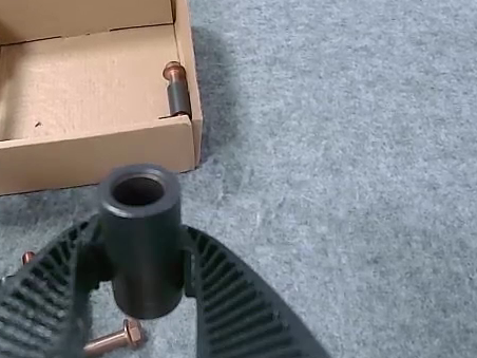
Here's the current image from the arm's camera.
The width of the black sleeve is 2.0 cm.
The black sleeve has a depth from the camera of 11.5 cm.
